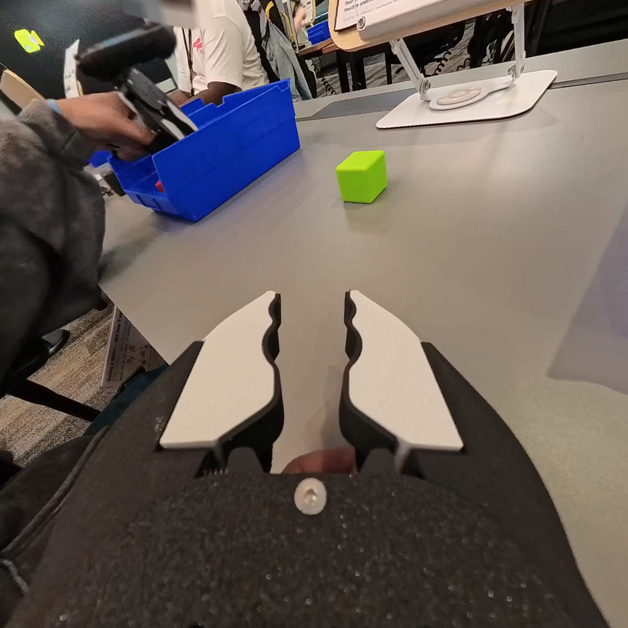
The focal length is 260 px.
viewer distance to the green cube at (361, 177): 286 mm
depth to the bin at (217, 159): 405 mm
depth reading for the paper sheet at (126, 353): 664 mm
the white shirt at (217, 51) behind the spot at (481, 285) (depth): 844 mm
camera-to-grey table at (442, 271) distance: 209 mm
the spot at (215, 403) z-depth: 71 mm
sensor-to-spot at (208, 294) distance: 283 mm
